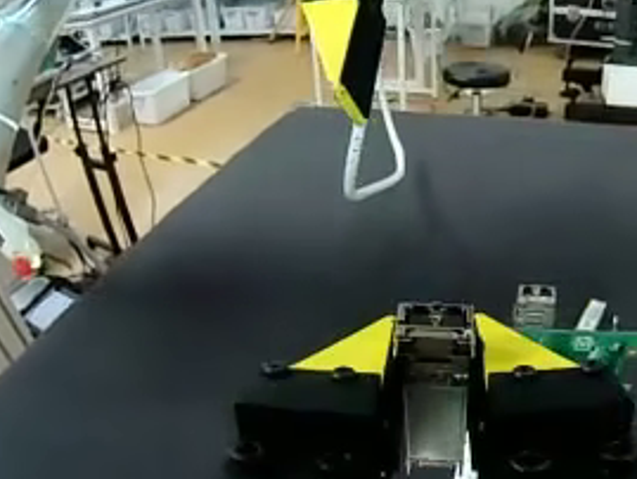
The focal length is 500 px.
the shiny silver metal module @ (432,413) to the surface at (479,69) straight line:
228 centimeters.
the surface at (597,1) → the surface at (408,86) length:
166 centimeters.
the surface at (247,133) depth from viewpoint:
269 centimeters.
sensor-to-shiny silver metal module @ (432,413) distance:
10 centimeters.
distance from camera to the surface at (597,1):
292 centimeters.
